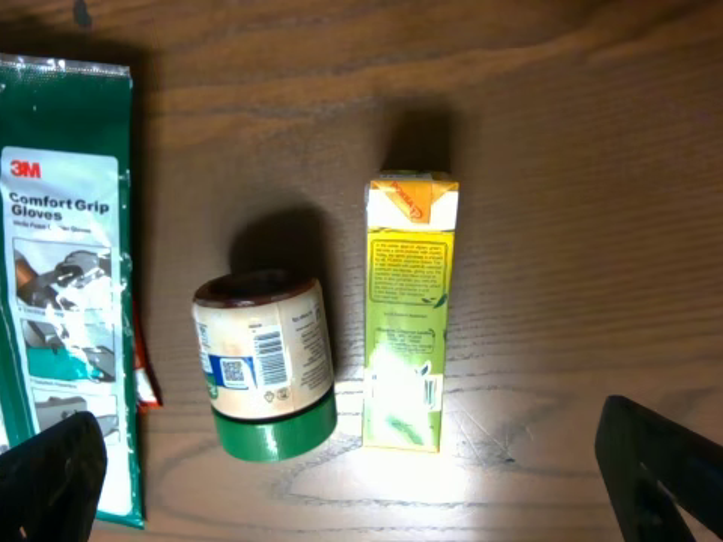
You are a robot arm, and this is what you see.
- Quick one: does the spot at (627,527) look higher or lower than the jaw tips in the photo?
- Lower.
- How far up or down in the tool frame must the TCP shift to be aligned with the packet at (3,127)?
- Up by 3.5 cm.
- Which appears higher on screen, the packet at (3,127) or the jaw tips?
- The packet at (3,127).
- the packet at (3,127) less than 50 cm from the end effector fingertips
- Yes.
